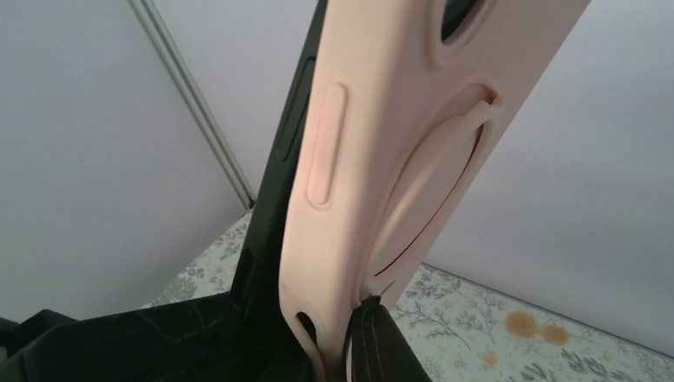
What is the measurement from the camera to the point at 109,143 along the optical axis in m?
0.667

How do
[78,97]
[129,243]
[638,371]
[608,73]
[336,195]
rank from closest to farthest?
[336,195] → [608,73] → [638,371] → [78,97] → [129,243]

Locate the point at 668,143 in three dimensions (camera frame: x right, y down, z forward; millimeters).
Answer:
(262, -38, 293)

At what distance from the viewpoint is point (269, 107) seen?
624mm

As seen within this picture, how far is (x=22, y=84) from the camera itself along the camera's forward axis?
559 millimetres

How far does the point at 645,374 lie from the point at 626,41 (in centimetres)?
37.3

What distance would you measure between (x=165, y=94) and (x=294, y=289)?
75.4 centimetres

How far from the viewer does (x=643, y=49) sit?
0.876 feet

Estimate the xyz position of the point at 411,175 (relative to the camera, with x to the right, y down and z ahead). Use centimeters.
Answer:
(1.7, -0.4, 8.4)

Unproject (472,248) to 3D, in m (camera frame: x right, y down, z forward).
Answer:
(0.191, 0.081, 0.523)

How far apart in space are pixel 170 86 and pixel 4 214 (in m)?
0.347

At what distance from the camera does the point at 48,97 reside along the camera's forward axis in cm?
58.5

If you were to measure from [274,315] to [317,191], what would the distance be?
0.057 meters

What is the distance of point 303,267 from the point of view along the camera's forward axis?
73mm

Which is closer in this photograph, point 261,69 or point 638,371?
point 638,371

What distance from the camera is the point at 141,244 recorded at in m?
0.753

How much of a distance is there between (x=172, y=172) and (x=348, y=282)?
778 mm

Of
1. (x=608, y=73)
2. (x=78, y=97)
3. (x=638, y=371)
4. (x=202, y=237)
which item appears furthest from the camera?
(x=202, y=237)

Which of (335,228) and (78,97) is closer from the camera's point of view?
(335,228)

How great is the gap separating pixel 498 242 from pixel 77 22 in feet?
2.370

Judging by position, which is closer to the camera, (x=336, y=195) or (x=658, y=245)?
(x=336, y=195)

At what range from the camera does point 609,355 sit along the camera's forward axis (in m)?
0.437

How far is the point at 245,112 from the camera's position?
687mm
